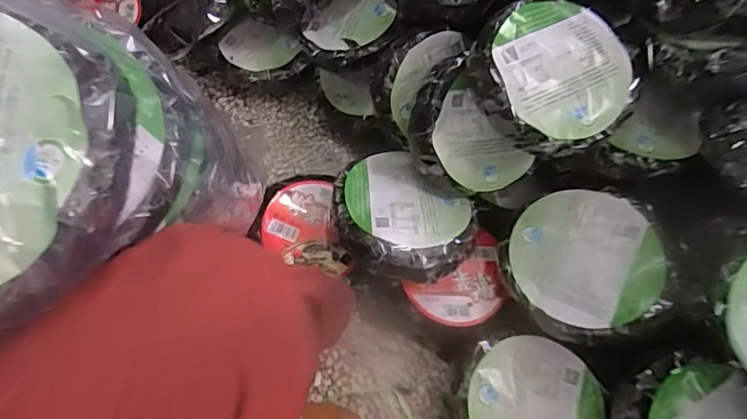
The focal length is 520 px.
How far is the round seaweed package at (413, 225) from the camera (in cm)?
61.3
